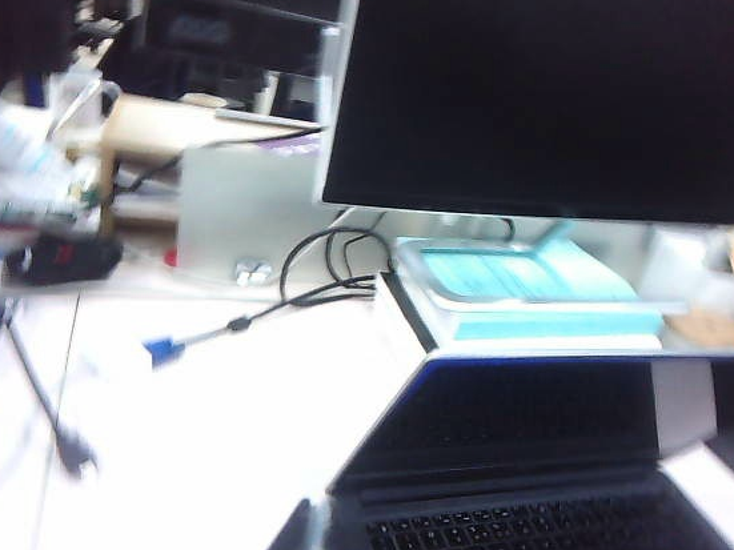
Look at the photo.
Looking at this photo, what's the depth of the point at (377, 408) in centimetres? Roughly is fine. 57 cm
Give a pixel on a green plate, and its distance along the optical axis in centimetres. not in view
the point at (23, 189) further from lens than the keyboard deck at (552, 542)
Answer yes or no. yes
